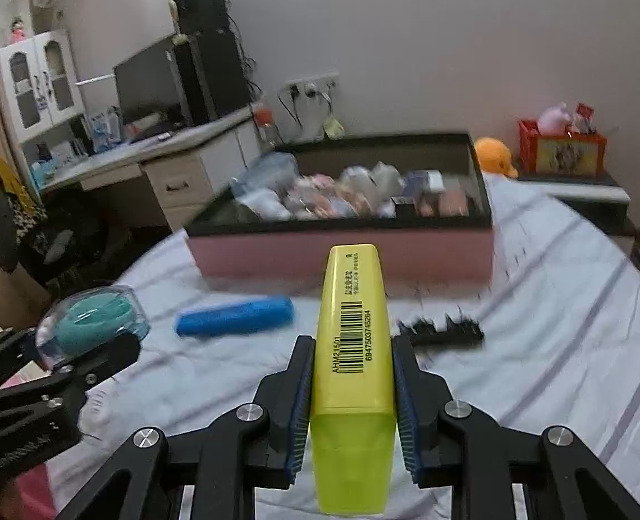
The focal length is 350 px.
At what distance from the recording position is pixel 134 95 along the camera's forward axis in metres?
1.462

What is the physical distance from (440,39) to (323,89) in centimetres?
53.4

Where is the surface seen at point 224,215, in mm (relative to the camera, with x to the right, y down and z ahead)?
(-107, -49, 376)

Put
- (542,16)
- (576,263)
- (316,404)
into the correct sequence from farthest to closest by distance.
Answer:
(542,16)
(576,263)
(316,404)

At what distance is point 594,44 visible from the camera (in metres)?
0.817

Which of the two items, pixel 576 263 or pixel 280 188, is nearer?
pixel 576 263

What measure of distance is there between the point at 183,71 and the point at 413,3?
3.003 ft

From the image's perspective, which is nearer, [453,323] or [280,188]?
[453,323]

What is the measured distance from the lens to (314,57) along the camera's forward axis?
127.1 cm

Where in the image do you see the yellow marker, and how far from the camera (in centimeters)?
[355,342], 10.6 centimeters

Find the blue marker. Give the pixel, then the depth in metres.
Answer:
[234,316], 0.260 metres

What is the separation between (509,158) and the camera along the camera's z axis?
1.010 meters

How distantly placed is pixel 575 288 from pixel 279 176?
33.4 cm

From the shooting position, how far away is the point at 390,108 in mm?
1301

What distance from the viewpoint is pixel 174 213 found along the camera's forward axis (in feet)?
4.248

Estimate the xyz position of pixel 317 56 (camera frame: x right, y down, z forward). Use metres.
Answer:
(-0.026, -0.844, 1.267)

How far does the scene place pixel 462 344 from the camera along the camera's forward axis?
0.204 meters

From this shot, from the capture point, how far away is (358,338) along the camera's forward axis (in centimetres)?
10.6

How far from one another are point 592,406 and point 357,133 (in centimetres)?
142.6
